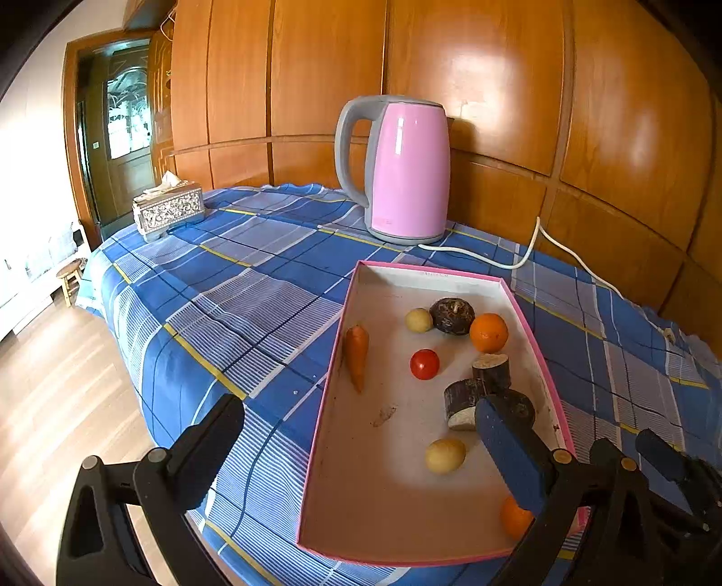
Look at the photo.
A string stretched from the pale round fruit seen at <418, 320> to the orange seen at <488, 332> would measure sixty-nine millimetres.
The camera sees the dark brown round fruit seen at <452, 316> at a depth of two hundred sixty-six millimetres.
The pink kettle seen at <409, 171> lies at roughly three hundred seventy-two millimetres from the camera.
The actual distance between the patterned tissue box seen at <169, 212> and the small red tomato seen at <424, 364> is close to six hundred eleven millimetres.
